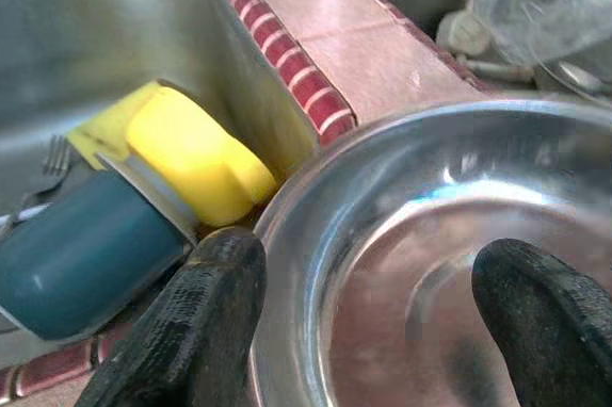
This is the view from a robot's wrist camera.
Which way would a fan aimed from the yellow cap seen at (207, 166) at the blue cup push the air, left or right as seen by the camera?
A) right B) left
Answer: B
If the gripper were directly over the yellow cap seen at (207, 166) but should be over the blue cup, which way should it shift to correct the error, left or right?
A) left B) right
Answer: A
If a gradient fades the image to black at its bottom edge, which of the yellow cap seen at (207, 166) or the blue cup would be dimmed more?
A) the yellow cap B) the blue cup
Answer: B
